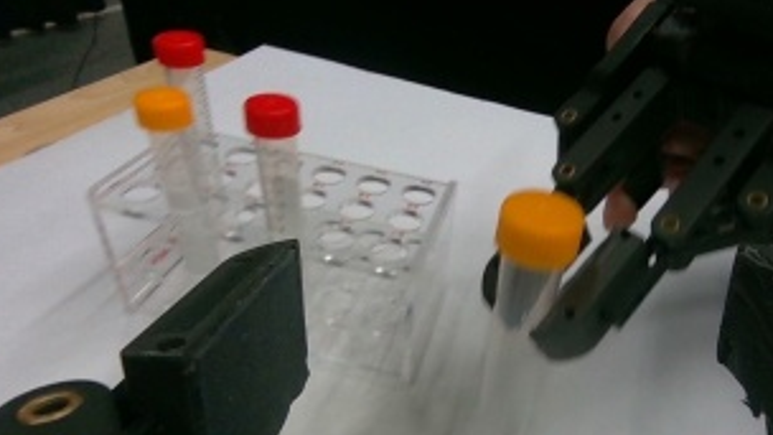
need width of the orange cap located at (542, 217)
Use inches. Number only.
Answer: 0.8
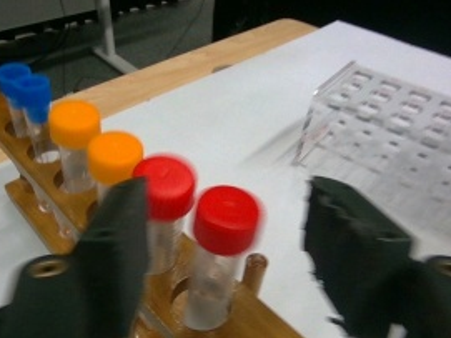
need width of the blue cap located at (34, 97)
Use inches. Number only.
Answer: 0.6
